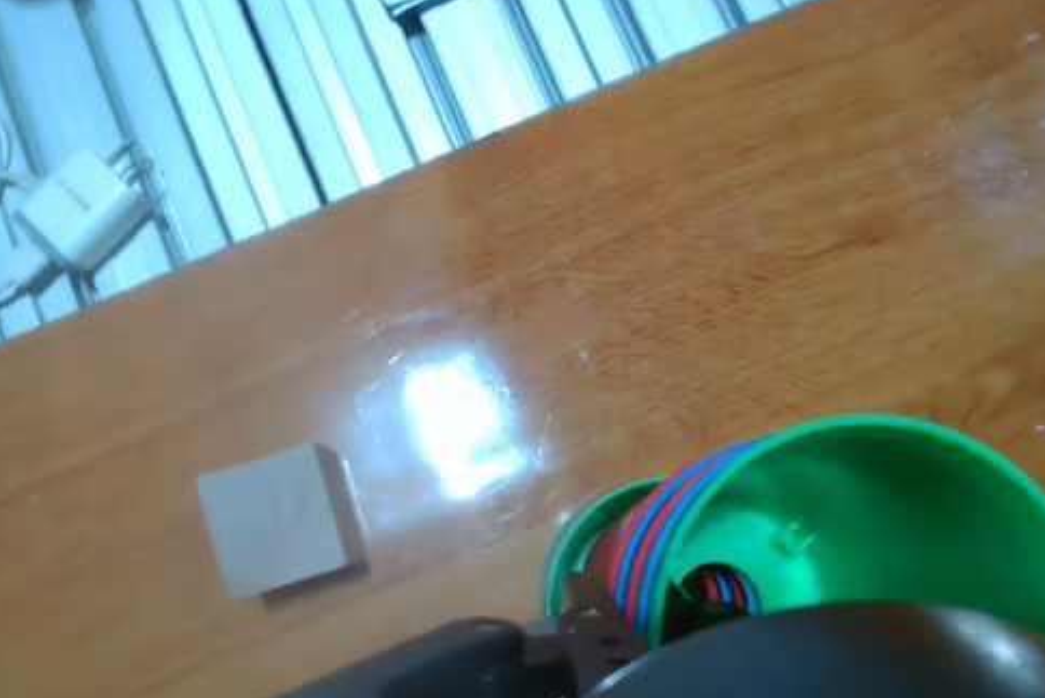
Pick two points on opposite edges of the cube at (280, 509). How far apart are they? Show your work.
Physical size ≈ 4.9 cm
Edges: (264, 456), (302, 582)
Size in the image = √((302 − 264)² + (582 − 456)²) = 132 px
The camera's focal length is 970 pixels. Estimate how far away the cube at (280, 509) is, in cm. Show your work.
Depth = focal length × physical size ÷ size in the image = 970 × 4.9 ÷ 132 = 36.0 cm
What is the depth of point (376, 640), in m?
0.408
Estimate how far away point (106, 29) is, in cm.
46.1
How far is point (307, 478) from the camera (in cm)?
36.9
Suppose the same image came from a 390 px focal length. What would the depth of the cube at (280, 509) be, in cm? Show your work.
Depth = focal length × physical size ÷ size in the image = 390 × 4.9 ÷ 132 = 14.5 cm
